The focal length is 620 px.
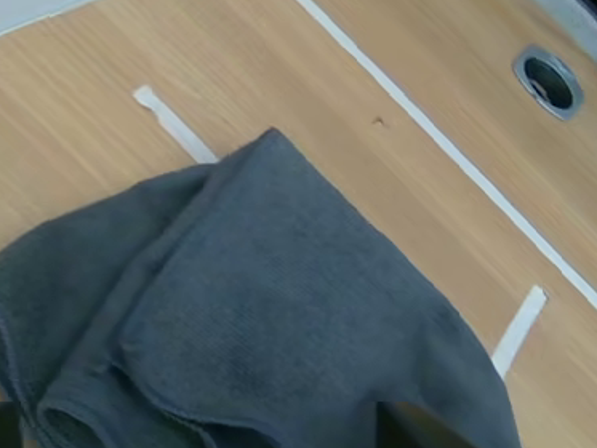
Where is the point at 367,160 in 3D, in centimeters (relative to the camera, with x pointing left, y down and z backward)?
(-4.0, -3.6, -36.8)

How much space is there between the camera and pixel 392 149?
1.267 feet

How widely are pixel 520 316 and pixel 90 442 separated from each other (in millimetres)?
273

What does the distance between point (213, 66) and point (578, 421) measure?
0.29m

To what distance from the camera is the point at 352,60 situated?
405mm

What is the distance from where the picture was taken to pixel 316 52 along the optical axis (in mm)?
387

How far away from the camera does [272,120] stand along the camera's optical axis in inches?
13.44

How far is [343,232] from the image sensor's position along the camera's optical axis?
11.21 inches

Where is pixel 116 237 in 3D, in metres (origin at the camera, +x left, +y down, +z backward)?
(0.072, 0.005, -0.241)

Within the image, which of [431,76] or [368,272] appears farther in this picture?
[431,76]

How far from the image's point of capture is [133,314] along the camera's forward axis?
229 millimetres

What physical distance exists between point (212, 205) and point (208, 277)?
33 mm

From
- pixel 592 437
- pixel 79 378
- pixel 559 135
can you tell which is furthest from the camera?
pixel 559 135

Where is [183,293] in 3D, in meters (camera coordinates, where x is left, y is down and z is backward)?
(0.045, 0.028, -0.242)

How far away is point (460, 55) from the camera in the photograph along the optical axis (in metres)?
0.48

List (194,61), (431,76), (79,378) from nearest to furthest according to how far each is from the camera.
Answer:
(79,378), (194,61), (431,76)

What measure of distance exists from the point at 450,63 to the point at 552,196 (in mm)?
122

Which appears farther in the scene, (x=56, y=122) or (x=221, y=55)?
(x=221, y=55)

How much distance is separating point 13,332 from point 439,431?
16.3 centimetres

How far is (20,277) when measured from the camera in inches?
8.52

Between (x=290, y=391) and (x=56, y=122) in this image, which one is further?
(x=56, y=122)

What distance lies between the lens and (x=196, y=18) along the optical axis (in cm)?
34.3

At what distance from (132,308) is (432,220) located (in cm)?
20.7
